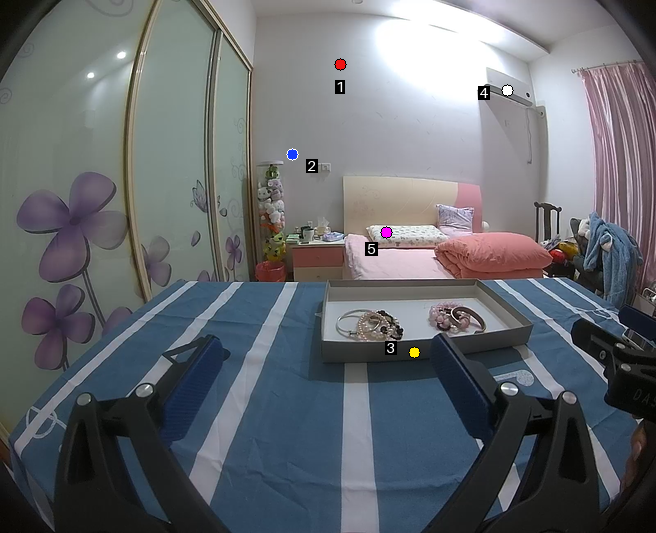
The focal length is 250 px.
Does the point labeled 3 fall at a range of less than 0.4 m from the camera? Yes.
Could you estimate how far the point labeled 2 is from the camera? 2.22 m.
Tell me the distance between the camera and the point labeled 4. 1.77 m.
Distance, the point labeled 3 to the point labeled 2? 2.30 m.
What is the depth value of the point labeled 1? 1.92 m.
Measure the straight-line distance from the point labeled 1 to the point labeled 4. 1.96 m.
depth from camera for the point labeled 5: 2.09 m.
